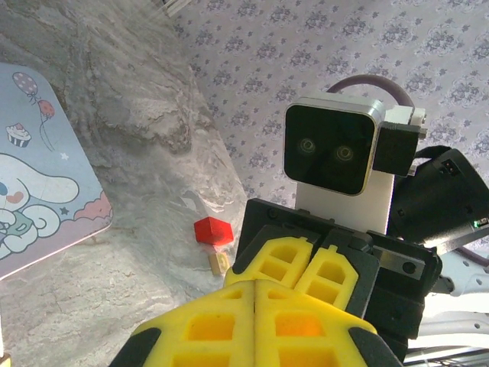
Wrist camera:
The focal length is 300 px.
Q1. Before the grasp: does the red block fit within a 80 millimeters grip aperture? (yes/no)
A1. yes

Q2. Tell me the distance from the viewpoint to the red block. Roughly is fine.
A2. Roughly 436 millimeters.

